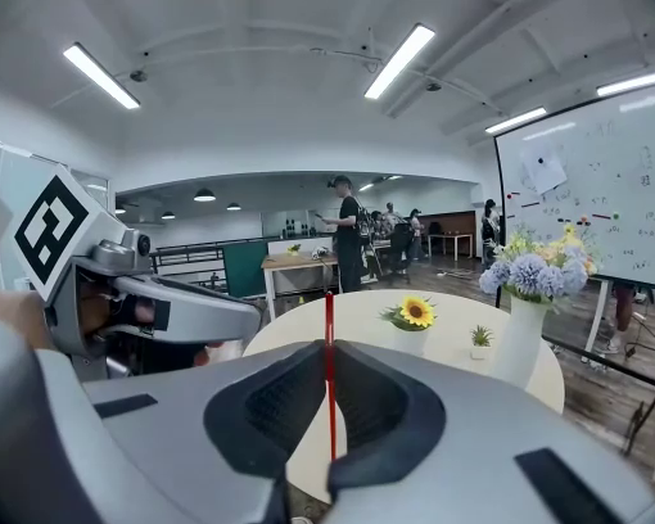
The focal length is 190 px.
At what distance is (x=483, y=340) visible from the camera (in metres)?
0.41

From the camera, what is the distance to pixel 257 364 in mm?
79

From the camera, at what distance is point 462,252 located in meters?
4.62

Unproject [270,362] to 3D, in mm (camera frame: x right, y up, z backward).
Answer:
(-26, -46, -83)

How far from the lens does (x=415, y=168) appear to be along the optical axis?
3383mm

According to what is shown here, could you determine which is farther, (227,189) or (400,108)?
(227,189)

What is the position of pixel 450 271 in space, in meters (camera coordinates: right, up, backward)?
(2.558, -0.238, -3.629)

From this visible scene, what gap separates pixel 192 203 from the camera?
4.03m

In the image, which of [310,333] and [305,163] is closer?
[310,333]

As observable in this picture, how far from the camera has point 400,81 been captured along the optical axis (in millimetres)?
2224

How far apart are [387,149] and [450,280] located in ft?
8.82

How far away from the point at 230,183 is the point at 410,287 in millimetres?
4476

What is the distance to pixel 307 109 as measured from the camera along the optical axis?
8.651 feet

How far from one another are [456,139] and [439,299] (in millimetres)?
4754

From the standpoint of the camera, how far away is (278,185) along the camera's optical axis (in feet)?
14.52

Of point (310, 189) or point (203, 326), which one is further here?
point (310, 189)

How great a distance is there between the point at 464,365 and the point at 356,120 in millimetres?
3719
